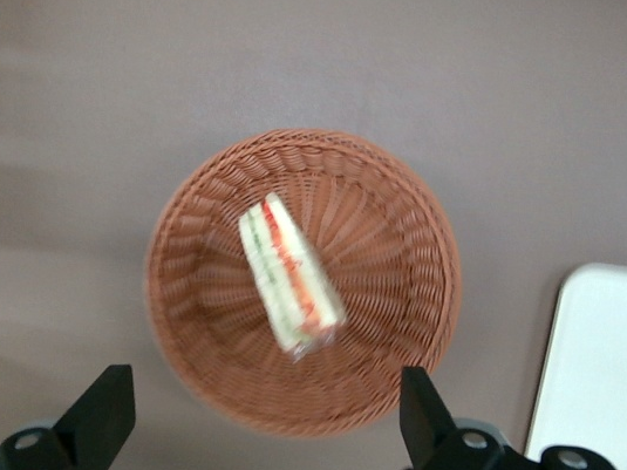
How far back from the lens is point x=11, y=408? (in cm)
49.2 centimeters
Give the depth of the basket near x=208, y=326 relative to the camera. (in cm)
46.9 centimeters
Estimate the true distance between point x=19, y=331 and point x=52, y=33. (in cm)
31.2 centimeters
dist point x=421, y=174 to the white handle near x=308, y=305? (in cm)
no white handle in this image
